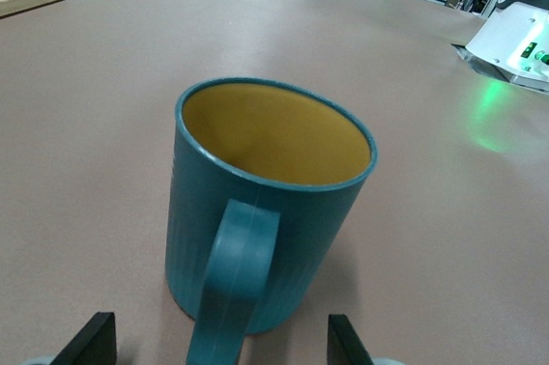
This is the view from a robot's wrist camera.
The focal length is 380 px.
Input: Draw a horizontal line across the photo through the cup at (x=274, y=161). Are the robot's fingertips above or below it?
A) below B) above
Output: A
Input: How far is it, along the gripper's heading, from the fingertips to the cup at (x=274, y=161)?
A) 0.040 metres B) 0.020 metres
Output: A
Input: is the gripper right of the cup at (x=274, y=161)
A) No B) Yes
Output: A
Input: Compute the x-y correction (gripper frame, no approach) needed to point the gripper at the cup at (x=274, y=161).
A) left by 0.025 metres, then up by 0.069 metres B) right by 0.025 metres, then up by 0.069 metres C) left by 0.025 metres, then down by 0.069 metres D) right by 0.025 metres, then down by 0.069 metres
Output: B
